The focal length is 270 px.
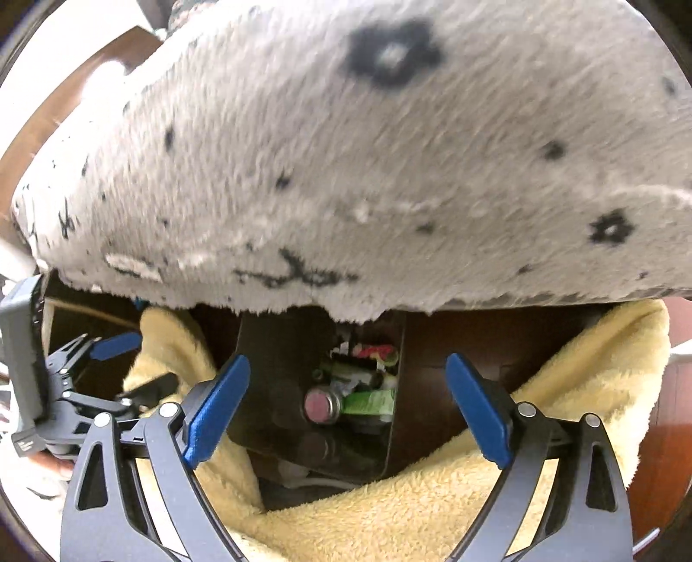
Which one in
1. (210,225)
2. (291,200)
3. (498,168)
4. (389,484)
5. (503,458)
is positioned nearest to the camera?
(503,458)

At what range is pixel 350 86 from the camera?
6.7 centimetres

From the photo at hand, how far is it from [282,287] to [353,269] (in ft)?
0.25

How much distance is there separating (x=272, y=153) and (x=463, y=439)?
0.30m

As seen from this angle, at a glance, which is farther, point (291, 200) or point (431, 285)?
point (431, 285)

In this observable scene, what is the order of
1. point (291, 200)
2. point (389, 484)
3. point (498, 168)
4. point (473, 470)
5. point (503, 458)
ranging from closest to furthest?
point (503, 458) → point (498, 168) → point (291, 200) → point (473, 470) → point (389, 484)

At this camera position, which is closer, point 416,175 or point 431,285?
point 416,175

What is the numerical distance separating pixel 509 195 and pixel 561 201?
0.084 feet

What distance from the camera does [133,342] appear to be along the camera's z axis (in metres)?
0.20

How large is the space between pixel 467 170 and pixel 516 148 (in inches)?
0.81

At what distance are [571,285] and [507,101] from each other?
12.9cm

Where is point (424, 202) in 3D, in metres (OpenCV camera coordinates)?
(0.031, -0.032, 0.099)

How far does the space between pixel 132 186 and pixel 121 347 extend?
0.561ft

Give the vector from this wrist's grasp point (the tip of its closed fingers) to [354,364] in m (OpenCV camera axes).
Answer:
(0.015, 0.099, 0.306)

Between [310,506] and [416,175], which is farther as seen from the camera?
[310,506]

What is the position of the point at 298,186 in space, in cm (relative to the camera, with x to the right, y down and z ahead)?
(-2.0, -4.1, 10.6)

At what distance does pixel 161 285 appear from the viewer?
0.806 feet

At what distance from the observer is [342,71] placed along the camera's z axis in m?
0.06

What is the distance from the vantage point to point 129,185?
118mm

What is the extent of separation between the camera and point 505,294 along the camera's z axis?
0.496ft

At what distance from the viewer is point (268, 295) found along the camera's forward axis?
0.764 feet

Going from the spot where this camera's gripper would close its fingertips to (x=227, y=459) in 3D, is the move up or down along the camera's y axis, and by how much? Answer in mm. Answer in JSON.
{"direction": "down", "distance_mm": 182}

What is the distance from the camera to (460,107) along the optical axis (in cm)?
6.3

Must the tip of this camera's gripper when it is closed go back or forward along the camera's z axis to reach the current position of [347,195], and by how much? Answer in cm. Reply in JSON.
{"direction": "back", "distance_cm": 2.4}

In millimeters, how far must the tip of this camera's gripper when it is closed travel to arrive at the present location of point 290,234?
69

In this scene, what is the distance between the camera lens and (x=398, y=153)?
8.3 centimetres

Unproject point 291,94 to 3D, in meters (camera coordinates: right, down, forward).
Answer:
(-0.018, -0.064, 0.073)
